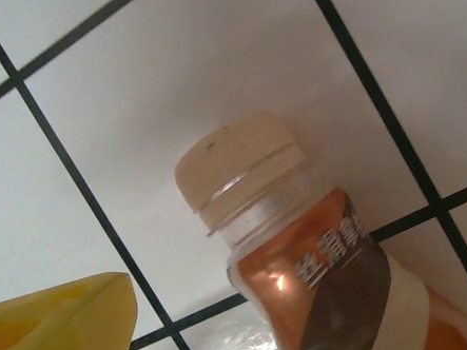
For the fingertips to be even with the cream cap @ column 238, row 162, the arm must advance three centimetres.
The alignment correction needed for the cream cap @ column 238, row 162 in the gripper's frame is two centimetres left and two centimetres up.
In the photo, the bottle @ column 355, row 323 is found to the right of the gripper.
